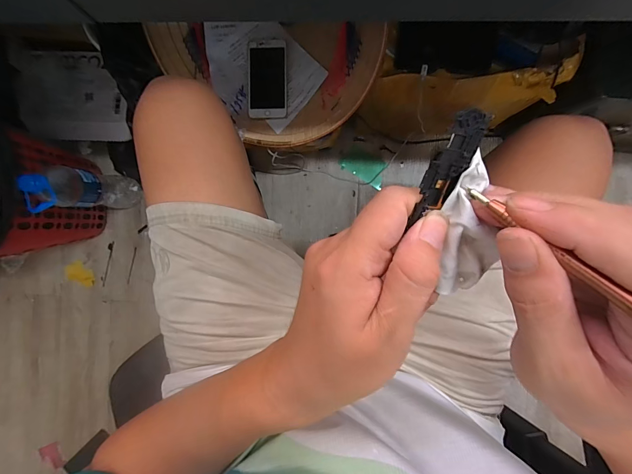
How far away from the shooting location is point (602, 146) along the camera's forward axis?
0.347m

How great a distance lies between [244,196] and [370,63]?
308mm

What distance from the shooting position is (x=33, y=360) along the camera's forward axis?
0.920 meters

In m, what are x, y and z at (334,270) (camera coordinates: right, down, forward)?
(0.009, 0.016, 0.157)

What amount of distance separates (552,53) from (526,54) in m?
0.038

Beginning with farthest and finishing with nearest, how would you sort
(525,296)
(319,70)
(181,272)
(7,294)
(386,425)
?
(7,294), (319,70), (181,272), (386,425), (525,296)

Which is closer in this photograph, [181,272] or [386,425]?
[386,425]

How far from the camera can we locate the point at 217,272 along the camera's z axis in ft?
1.199

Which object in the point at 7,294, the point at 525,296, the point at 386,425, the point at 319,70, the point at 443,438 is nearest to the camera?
the point at 525,296

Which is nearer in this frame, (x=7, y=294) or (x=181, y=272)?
(x=181, y=272)

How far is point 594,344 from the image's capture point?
0.137 metres

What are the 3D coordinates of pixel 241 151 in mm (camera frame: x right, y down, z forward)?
(-99, -113, 427)

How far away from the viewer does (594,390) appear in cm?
13.8

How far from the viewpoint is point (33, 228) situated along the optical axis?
0.652 meters

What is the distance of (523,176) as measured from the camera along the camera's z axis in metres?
0.353

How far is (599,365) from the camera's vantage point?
0.138 metres

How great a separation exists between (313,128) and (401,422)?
19.57 inches

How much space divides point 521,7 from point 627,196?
28.97 inches

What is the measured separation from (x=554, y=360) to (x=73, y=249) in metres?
1.091

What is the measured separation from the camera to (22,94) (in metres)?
0.780

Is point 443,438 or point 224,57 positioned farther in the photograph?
point 224,57

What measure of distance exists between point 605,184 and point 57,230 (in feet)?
3.191

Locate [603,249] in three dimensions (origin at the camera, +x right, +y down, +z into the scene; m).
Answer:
(0.102, 0.005, 0.115)
